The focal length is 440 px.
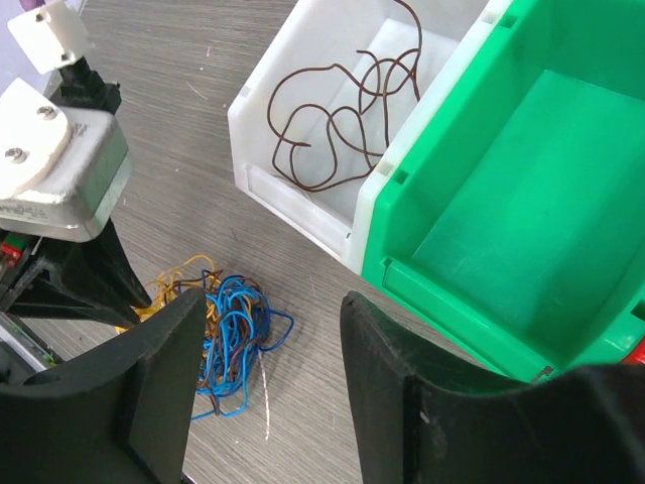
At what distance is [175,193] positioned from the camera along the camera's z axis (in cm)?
38.8

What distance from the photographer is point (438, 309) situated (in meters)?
0.240

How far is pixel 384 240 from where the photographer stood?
0.238 m

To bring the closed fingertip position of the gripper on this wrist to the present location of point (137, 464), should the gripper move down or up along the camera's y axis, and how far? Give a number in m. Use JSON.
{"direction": "down", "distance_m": 0.020}

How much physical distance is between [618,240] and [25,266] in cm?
29.6

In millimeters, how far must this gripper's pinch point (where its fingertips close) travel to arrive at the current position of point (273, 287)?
181

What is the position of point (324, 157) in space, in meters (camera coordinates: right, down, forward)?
(0.000, -0.063, 0.327)

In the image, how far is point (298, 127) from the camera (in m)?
0.321

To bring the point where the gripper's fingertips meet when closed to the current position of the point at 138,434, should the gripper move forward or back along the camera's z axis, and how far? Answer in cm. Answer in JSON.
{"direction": "back", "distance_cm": 7.3}

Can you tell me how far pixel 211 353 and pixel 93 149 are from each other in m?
0.187

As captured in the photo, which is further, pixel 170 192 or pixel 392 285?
pixel 170 192

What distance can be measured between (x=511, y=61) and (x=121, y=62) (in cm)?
40.6

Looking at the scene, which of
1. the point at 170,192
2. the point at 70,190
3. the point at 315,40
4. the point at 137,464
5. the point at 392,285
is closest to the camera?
the point at 137,464

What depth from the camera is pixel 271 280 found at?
33.0 centimetres

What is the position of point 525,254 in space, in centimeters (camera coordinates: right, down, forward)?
(11.7, 0.7, 26.4)

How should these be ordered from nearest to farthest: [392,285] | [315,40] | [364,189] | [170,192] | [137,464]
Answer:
[137,464] → [364,189] → [392,285] → [315,40] → [170,192]

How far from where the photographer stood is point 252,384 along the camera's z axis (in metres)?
0.317

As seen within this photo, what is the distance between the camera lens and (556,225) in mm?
262

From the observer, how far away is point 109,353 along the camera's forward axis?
3.34 inches

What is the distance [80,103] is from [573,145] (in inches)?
10.21

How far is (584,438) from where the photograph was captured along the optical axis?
0.038m

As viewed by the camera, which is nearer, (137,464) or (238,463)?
(137,464)

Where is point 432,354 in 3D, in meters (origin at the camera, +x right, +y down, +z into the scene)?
(0.022, 0.023, 0.092)

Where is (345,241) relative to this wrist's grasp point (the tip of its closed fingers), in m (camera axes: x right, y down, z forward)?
(0.031, -0.020, 0.115)

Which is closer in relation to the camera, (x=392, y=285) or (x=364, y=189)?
(x=364, y=189)

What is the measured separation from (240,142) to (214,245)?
4.10 inches

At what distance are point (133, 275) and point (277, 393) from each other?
5.17 inches
